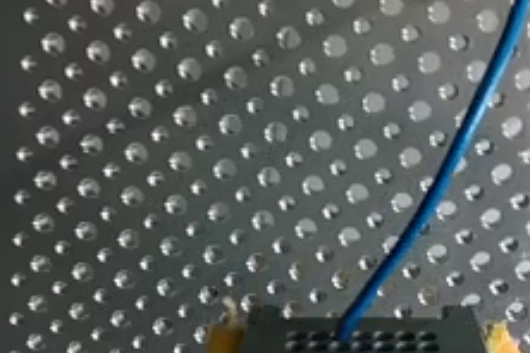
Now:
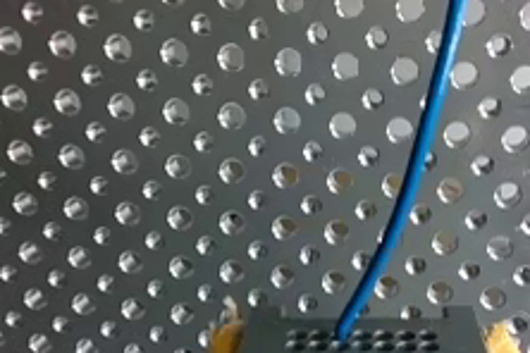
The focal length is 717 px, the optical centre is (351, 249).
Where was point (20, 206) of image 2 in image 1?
[75, 313]
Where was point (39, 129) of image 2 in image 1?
[101, 257]
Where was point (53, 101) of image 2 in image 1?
[117, 238]
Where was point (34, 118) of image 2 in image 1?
[99, 248]
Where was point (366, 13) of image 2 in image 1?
[368, 204]
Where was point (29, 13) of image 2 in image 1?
[109, 171]
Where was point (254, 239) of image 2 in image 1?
hidden
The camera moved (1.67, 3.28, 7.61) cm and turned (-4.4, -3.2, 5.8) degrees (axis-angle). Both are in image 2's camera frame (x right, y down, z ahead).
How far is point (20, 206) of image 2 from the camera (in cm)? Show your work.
In image 1: (75, 313)
Lens distortion: small
With the camera's turn undone = (75, 313) rotated by (4.4, 3.2, -5.8) degrees = (126, 282)
Parallax in x = 126 - 20 = 106 px
Pixels from centre = 126 - 351 = -225 px
Depth = (focal length * move right - pixels from centre * move ahead) / parallax = (717 * 1.67 - (-225) * 7.61) / 106 = (1197.39 - (-1712.25)) / 106 = 2909.64 / 106 = 27.4 cm
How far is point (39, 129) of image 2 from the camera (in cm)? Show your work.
In image 1: (101, 257)
Lens distortion: small
With the camera's turn undone = (101, 257) rotated by (4.4, 3.2, -5.8) degrees = (144, 225)
Parallax in x = 144 - 39 = 105 px
Pixels from centre = 144 - 351 = -207 px
Depth = (focal length * move right - pixels from centre * move ahead) / parallax = (717 * 1.67 - (-207) * 7.61) / 105 = (1197.39 - (-1575.27)) / 105 = 2772.66 / 105 = 26.4 cm
